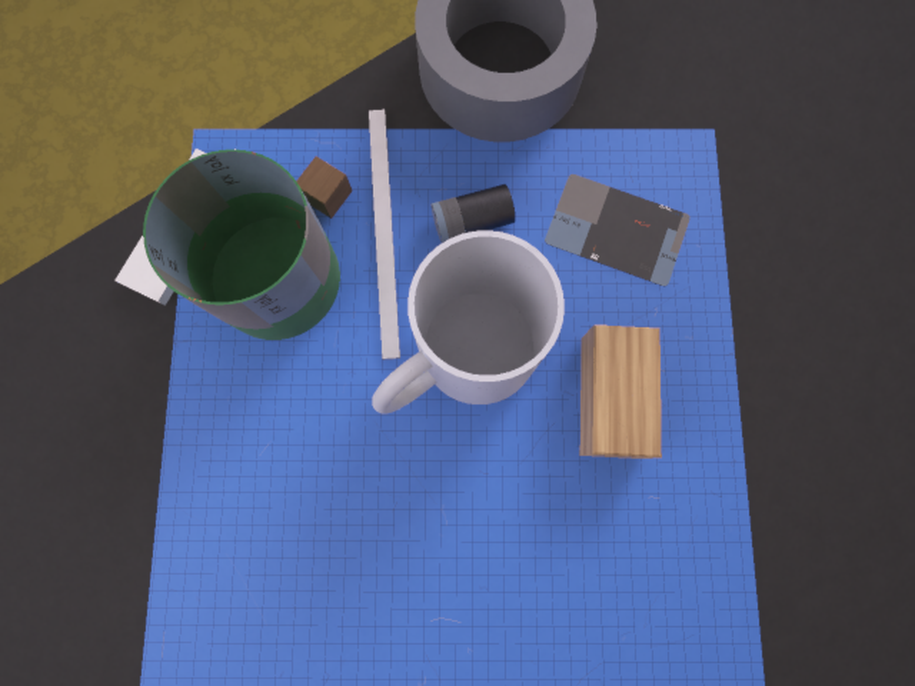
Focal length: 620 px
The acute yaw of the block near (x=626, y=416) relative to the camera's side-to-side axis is 87°.
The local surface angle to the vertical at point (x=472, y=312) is 90°.
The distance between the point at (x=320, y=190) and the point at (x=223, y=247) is 0.076 m.
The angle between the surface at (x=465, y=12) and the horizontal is 90°.
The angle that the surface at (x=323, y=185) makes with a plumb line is 90°.
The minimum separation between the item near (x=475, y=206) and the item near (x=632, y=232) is 0.024 m.
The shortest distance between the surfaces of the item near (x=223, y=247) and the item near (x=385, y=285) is 0.025 m.
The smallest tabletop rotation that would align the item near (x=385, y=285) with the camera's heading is 4°.
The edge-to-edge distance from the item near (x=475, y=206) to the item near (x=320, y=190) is 0.056 m.
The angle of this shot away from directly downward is 12°.
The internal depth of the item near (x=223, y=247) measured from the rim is 0.085 m.
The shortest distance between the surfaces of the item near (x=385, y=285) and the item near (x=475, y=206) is 0.028 m.
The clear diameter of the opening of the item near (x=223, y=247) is 0.082 m.
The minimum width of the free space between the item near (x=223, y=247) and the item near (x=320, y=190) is 0.012 m.
